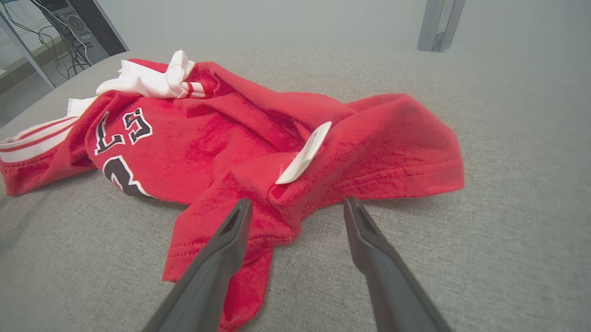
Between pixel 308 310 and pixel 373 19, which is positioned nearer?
pixel 308 310

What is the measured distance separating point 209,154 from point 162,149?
38mm

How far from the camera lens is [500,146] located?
159 mm

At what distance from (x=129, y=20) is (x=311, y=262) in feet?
3.23

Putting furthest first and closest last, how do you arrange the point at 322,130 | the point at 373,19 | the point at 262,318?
the point at 373,19 → the point at 262,318 → the point at 322,130

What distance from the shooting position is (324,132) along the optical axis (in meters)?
0.10

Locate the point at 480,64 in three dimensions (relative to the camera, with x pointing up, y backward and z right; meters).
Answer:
(0.126, -0.232, 0.195)

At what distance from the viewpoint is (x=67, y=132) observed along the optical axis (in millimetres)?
211

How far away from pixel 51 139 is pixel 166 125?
0.436 feet

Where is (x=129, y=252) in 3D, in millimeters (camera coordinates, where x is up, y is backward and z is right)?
(-48, -160, -118)

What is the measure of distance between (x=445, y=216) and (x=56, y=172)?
0.31m

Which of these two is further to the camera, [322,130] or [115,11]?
[115,11]

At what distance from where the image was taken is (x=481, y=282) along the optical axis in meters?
0.11

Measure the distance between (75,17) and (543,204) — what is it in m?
1.74

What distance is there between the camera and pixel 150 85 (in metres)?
0.22

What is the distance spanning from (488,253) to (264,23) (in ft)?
2.19

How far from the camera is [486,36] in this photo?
44.0 centimetres

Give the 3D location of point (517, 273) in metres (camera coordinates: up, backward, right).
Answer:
(-0.046, -0.111, 0.114)

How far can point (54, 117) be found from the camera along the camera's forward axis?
0.31m

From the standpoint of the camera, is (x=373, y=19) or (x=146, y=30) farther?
(x=146, y=30)

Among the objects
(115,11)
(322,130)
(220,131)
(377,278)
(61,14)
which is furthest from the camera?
(61,14)

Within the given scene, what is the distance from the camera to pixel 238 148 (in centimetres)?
15.4

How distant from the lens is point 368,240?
0.08m
